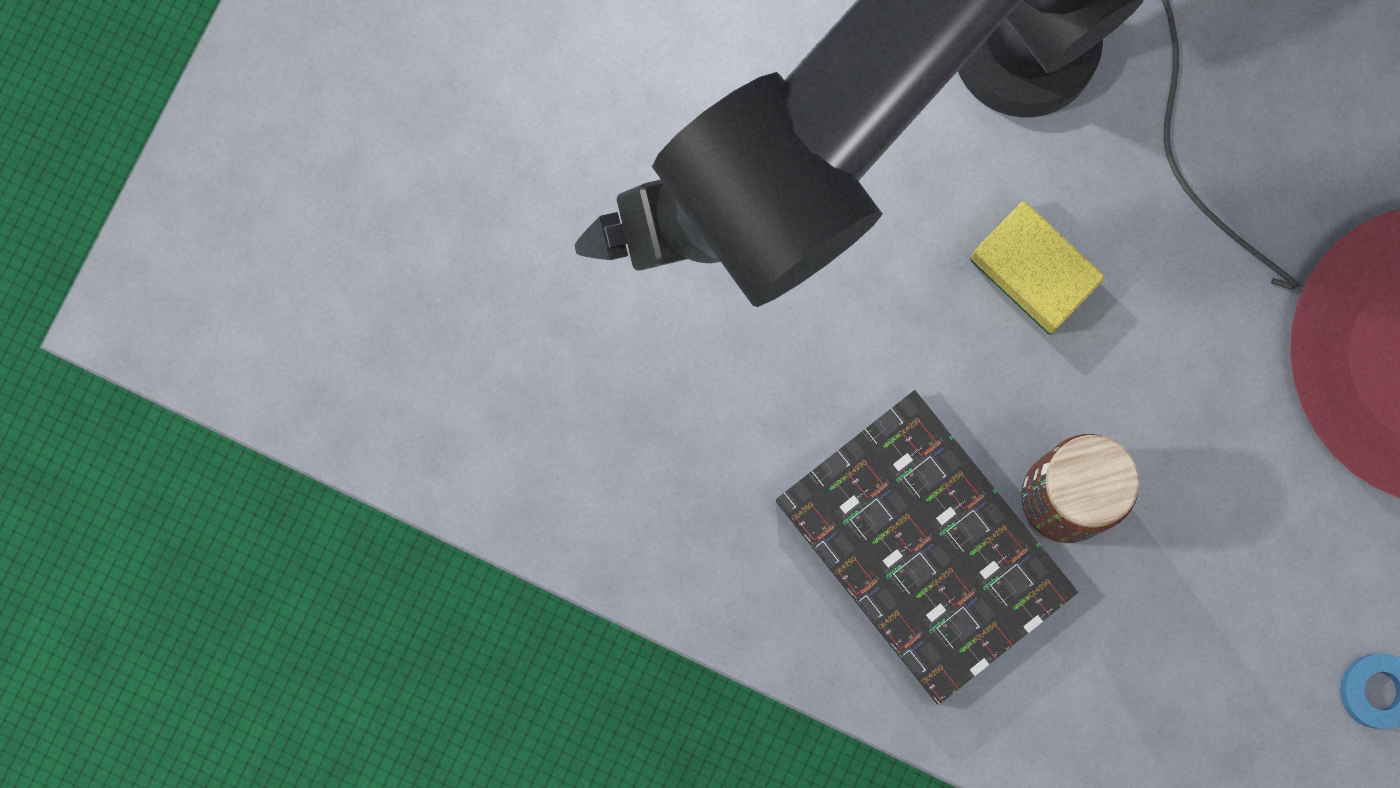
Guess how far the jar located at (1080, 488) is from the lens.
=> About 1.93 m.
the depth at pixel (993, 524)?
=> About 2.03 m.
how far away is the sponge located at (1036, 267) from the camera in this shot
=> About 2.05 m.
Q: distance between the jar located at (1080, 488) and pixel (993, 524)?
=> About 0.13 m.
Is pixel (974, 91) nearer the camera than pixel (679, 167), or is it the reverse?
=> Pixel (679, 167).
